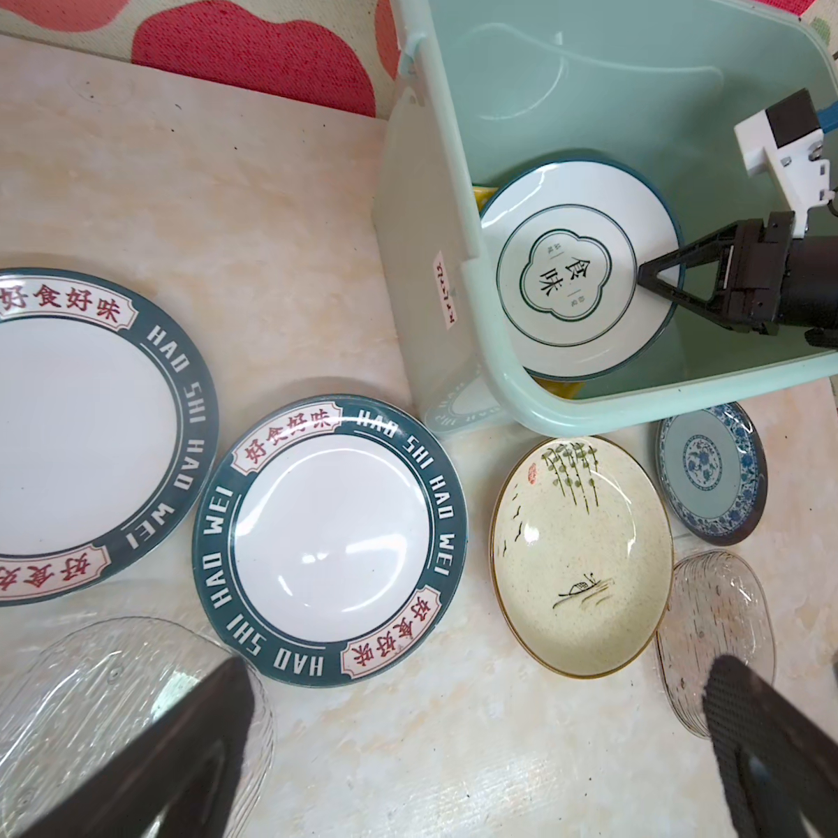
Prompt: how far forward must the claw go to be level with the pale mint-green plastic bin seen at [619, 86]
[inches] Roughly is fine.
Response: approximately 14 in

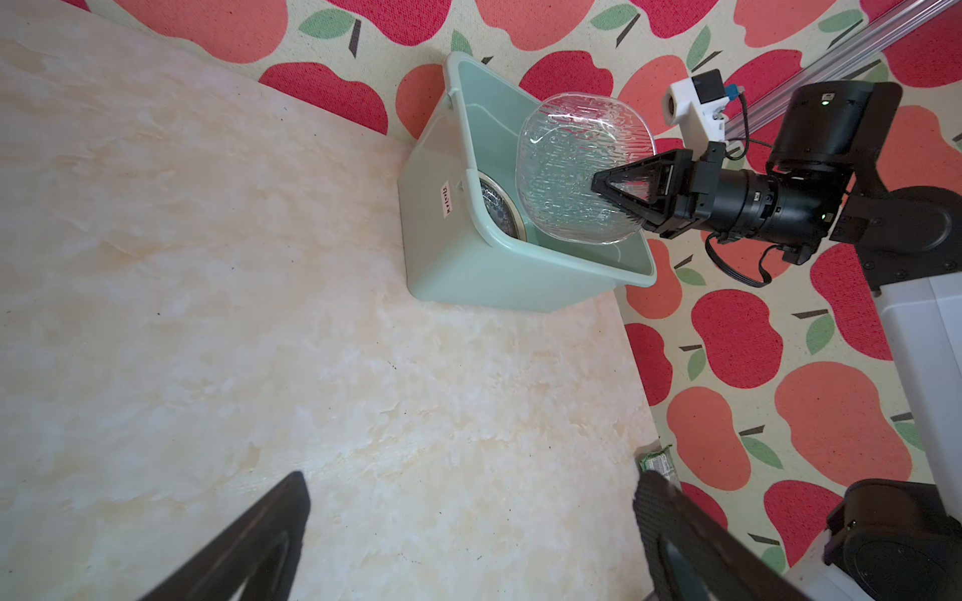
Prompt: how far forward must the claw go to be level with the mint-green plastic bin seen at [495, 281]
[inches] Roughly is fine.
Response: approximately 13 in

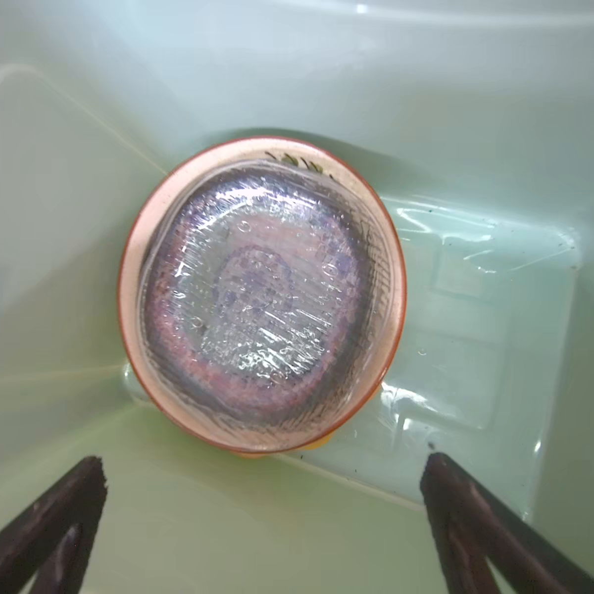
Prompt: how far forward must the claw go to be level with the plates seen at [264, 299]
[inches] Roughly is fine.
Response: approximately 5 in

